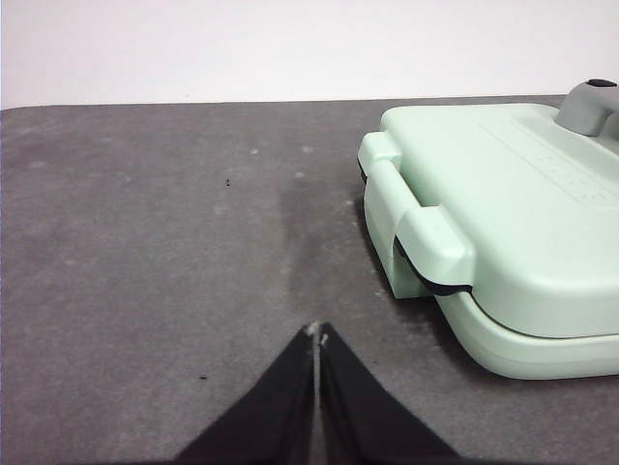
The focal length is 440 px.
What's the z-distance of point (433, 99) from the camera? 71.9 cm.
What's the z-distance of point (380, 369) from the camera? 25.8 cm.
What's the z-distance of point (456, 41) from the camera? 68.5 cm.
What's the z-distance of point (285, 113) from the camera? 63.9 cm.
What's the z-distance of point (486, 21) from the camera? 67.6 cm.
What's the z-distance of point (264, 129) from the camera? 58.4 cm.
